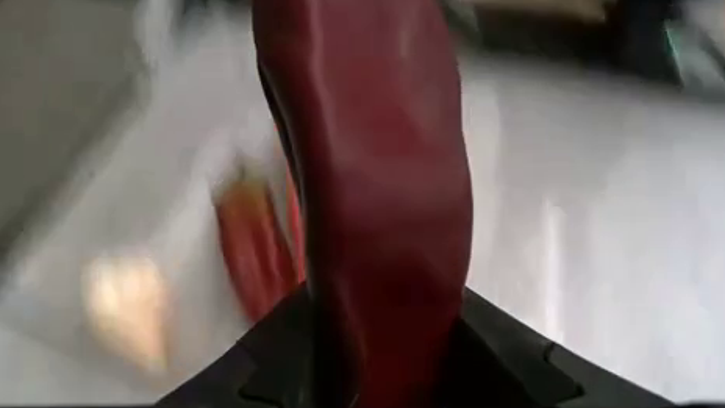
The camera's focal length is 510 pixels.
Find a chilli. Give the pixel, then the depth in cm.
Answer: 371,377, 8 cm
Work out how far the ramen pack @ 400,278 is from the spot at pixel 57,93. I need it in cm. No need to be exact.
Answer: not in view
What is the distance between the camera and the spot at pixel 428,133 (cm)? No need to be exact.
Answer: 7 cm
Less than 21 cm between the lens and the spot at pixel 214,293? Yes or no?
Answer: no
